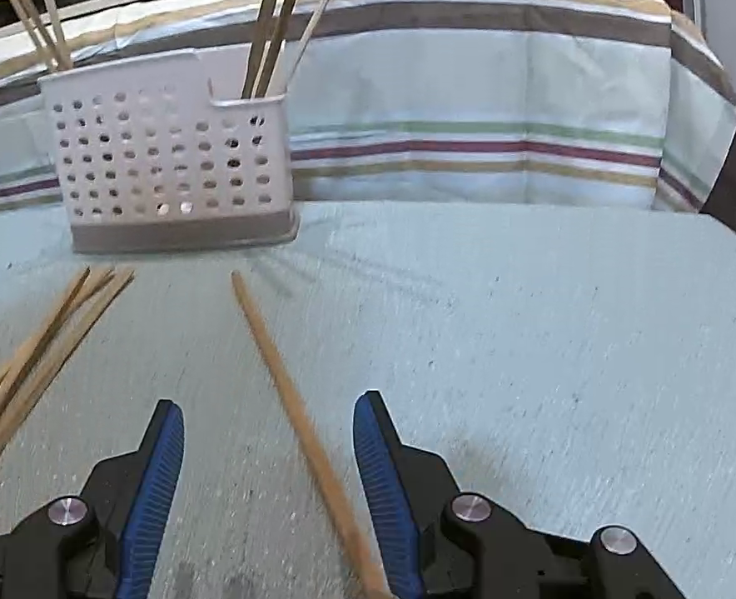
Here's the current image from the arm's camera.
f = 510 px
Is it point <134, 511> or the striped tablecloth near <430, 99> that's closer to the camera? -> The closer one is point <134, 511>.
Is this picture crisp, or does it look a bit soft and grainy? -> It looks a bit soft and grainy, though the main objects are still easy to make out.
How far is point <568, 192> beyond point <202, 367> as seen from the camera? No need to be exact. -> About 28 centimetres further away.
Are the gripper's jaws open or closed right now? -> The gripper is open, with a clear gap between its two fingers.
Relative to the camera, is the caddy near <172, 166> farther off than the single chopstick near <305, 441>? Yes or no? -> Yes.
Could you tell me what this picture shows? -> A black gripper with blue finger pads reaches over a pale tabletop with loose wooden chopsticks on it, in front of a perforated holder containing more sticks and a striped cloth behind.
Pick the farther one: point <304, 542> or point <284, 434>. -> That's point <284, 434>.
